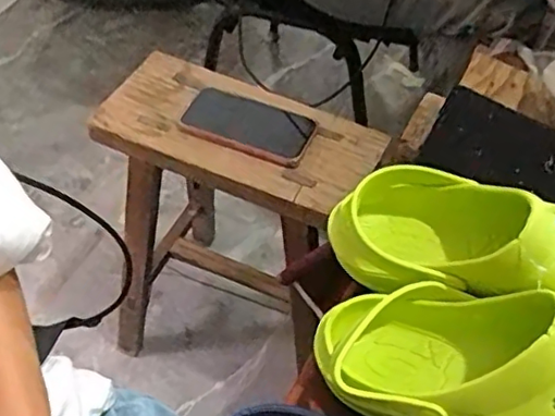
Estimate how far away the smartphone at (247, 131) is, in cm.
79.9
